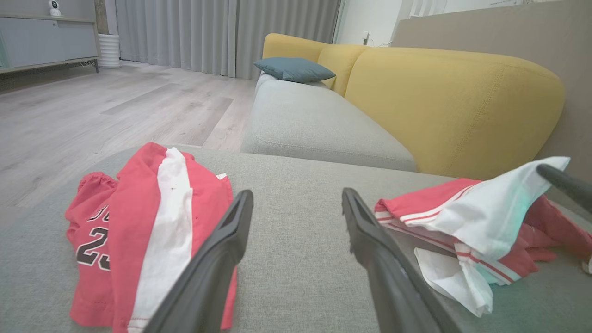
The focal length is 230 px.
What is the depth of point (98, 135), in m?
1.15
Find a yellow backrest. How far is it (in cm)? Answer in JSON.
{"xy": [467, 105], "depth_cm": 61.5}
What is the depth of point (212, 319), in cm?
6.2
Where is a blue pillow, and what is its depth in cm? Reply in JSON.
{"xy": [297, 70], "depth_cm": 159.7}
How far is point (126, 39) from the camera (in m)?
3.06
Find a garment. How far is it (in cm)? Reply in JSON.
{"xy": [144, 218], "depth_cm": 19.5}
